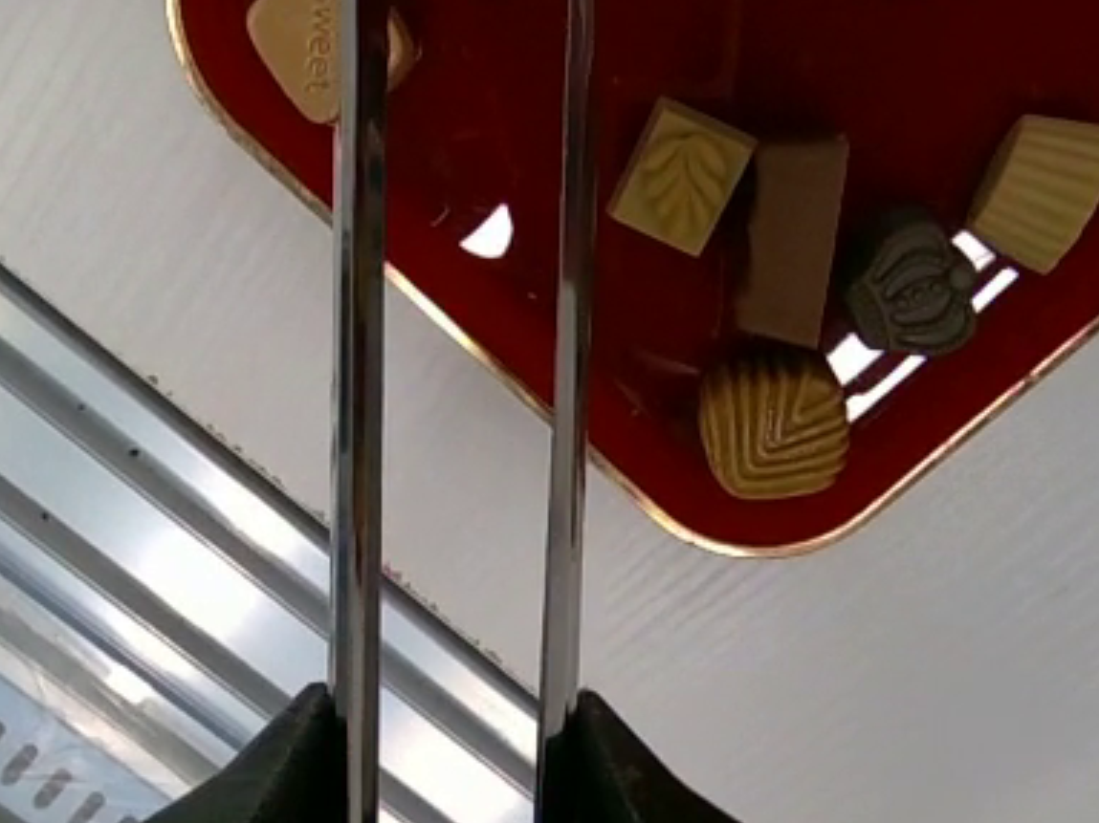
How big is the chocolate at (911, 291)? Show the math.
Actual size: about 2.5 cm
Endpoints: (911, 210), (911, 354)
Apparent size = 354 - 210 = 144 px
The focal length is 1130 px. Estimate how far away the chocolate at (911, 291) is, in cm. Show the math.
Depth = focal length * actual size / apparent size = 1130 * 2.5 / 144 = 19.6 cm
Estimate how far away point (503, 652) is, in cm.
26.9
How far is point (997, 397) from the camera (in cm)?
20.6
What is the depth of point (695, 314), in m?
0.222
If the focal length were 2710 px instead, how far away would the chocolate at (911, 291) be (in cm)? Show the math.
Depth = focal length * actual size / apparent size = 2710 * 2.5 / 144 = 47.0 cm
